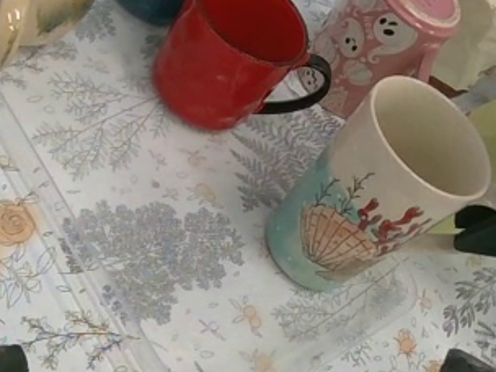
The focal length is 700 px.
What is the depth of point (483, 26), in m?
0.622
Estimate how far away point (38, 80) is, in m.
0.477
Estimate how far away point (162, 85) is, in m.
0.511
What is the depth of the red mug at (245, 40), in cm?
50.0
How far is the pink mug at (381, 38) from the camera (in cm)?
55.1
